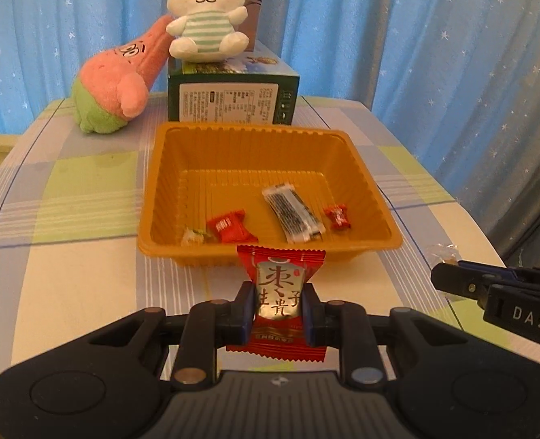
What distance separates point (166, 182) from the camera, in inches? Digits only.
13.5

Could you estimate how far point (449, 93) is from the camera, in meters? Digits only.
0.702

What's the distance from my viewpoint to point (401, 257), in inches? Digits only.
14.8

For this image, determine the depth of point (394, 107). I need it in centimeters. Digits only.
82.8

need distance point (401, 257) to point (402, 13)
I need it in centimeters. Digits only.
63.6

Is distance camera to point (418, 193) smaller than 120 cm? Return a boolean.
true

